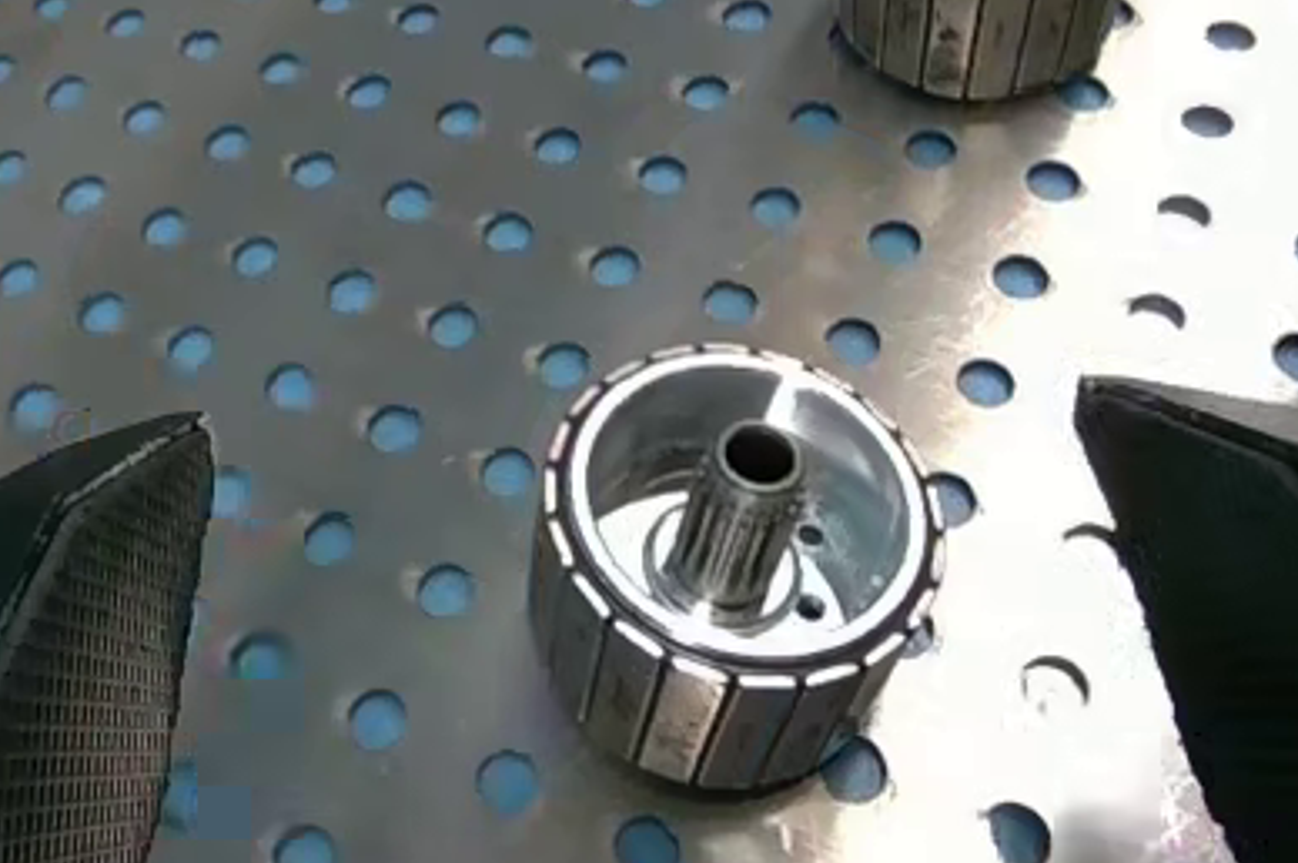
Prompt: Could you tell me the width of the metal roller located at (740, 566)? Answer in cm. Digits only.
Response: 3.6

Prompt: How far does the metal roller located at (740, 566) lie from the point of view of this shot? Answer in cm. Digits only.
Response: 11.6

